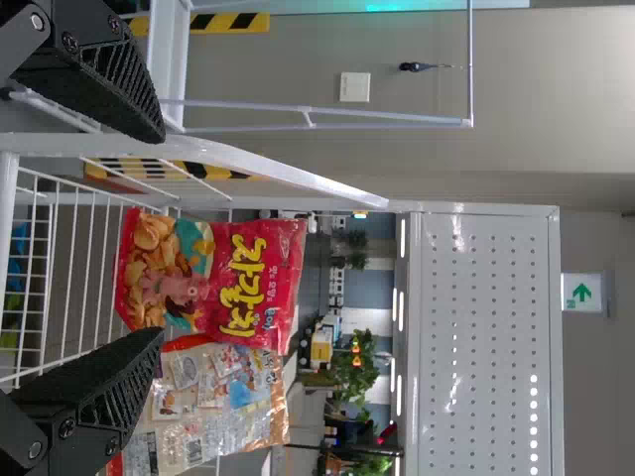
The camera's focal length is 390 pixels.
The length of the snack bag at column 216, row 280 is about 21 cm.
The snack bag at column 216, row 280 is roughly 13 cm across.
Measured from the camera, the snack bag at column 216, row 280 is 44 cm away.
